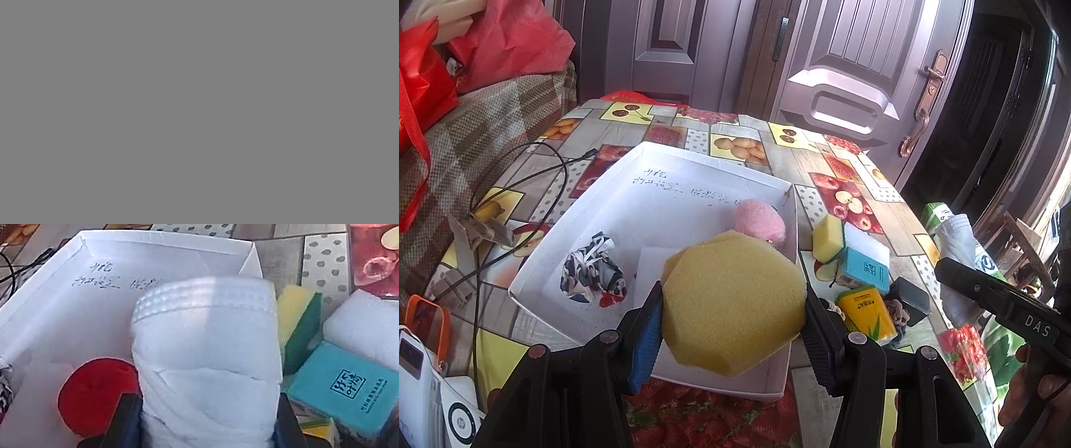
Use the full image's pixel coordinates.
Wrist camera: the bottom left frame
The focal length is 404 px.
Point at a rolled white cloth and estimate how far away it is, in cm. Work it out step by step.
Location: (201, 379)
Edge pixels: (143, 414), (276, 418)
Span in the image = √((276 - 143)² + (418 - 414)²) = 133 px
Physical span ≈ 3.5 cm
Distance = focal length × physical span / span in the image = 404 × 3.5 / 133 = 10.6 cm
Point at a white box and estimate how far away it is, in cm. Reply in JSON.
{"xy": [162, 248], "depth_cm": 44.6}
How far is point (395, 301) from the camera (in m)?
0.32
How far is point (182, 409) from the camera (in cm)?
9.7
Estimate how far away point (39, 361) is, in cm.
39.3
